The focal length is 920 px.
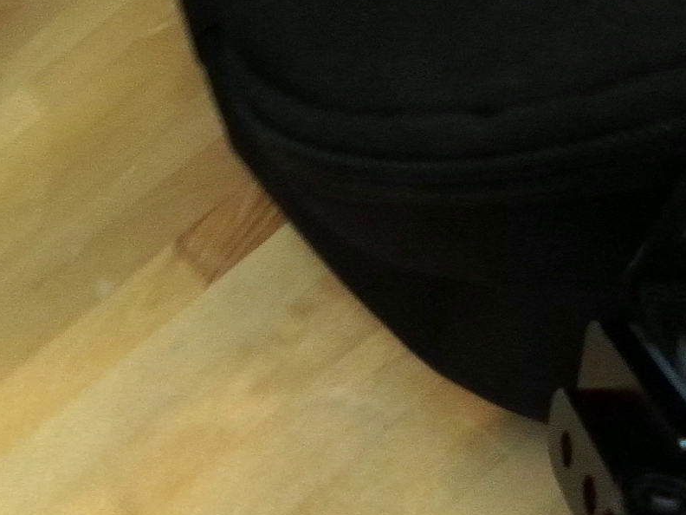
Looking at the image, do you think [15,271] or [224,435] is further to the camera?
[15,271]

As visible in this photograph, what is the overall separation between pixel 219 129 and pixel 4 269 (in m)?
0.100

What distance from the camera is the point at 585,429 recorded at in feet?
0.446

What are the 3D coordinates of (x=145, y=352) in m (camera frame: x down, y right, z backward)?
(0.032, -0.066, -0.293)

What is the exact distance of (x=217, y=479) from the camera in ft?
0.842

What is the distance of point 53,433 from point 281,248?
0.319 feet

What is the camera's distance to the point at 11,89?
16.18 inches

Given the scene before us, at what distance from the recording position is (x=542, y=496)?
0.730 ft

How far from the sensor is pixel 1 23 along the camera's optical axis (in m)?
0.446

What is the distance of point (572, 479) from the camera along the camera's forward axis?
141 millimetres

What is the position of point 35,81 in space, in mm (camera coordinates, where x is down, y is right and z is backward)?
(-79, -140, -407)

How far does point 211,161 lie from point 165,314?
0.066m

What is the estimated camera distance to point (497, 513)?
0.224 meters

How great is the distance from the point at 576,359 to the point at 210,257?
160mm

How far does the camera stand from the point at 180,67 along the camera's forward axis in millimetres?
374

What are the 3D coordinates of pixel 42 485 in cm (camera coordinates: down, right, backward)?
(7.3, -9.6, -27.7)

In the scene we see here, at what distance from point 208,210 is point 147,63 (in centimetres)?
9.7

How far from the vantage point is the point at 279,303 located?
28.6 centimetres

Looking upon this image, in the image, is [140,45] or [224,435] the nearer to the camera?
[224,435]

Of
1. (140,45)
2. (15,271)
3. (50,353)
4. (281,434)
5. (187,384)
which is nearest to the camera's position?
(281,434)

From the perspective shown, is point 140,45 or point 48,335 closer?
point 48,335

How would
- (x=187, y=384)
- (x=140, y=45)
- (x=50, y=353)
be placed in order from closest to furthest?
(x=187, y=384) → (x=50, y=353) → (x=140, y=45)

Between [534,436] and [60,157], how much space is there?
23.3 centimetres
